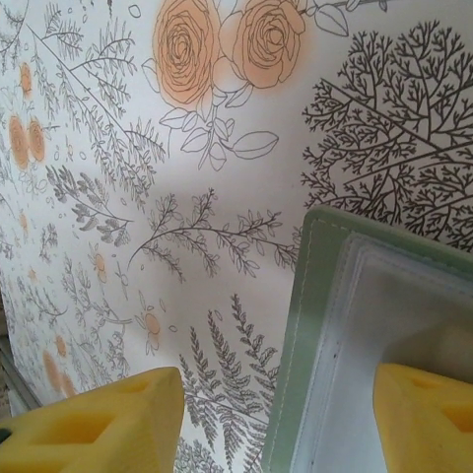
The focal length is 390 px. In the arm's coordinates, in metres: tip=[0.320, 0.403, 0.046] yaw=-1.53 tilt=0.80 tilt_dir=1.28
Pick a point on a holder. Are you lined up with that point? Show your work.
Holder: pixel (315, 325)
Where the gripper would land if lowered vertically: (325, 354)
Error right in the picture ~ -0.003 m
Error up in the picture ~ 0.008 m
Picture right, in the arm's axes = (cos(yaw), sin(yaw)) = (cos(-1.53), sin(-1.53)) = (0.041, -0.999)
Picture up, in the arm's axes = (-sin(yaw), cos(yaw)) = (0.999, 0.041)
Move = error right * picture right + error up * picture up = -0.003 * (0.041, -0.999) + 0.008 * (0.999, 0.041) = (0.008, 0.003) m
New position = tip + move = (0.320, 0.403) + (0.008, 0.003) = (0.328, 0.406) m
Length of the move = sqrt(0.008**2 + 0.003**2) = 0.009 m
Lined up (within 0.02 m)? 0.009 < 0.02, so yes
